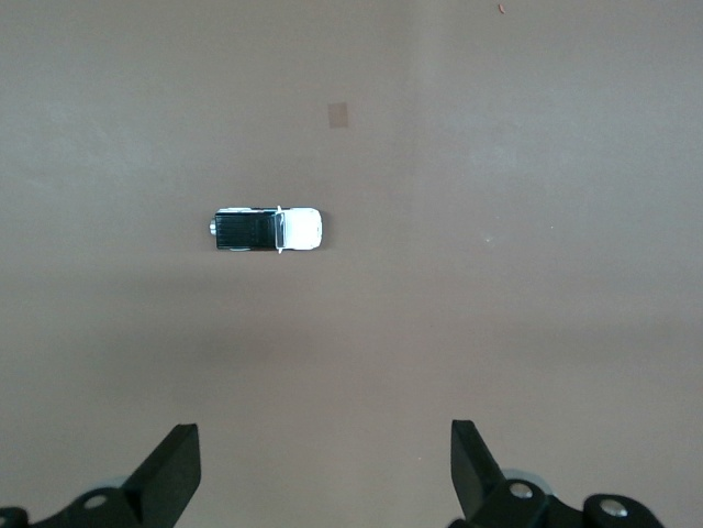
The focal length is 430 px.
Let me know how far beyond the spot at <521, 51> the spot at <223, 447> sits along the viewing direction. Use a full sentence. Answer: The depth gap between the spot at <521, 51> and the farther spot at <223, 447> is 82 mm.
Distance from the spot at <592, 221> to the spot at <285, 459>? Use a full sentence. Answer: The distance separating the spot at <285, 459> and the spot at <592, 221> is roughly 523 mm.
Please determine how far apart the spot at <223, 447> and the spot at <521, 51> are. Use a full sentence. Answer: A string stretched from the spot at <223, 447> to the spot at <521, 51> would measure 646 mm.
Please determine how far apart the spot at <231, 268> and the spot at <335, 331> are. Use a full sentence. Answer: The direct distance between the spot at <231, 268> and the spot at <335, 331> works out to 159 mm.
